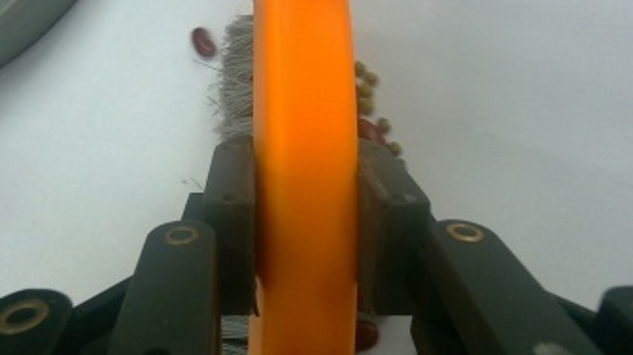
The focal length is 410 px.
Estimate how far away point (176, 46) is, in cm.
17.9
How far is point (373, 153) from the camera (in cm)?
9.4
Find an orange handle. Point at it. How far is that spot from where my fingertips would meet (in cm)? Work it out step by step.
Where the fingertips would meet: pixel (300, 199), depth ~ 11.2 cm
Orange handle: pixel (305, 110), depth ~ 8.2 cm
Forward = object depth - fingertip depth = 8.2 - 11.2 = -3.0 cm
Right of the fingertips ~ -0.1 cm
Down from the fingertips ~ -1.9 cm
Straight-line distance = sqrt(forward**2 + right**2 + down**2) = sqrt((-3.0)**2 + (-0.1)**2 + (-1.9)**2) = 3.6 cm
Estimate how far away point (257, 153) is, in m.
0.09
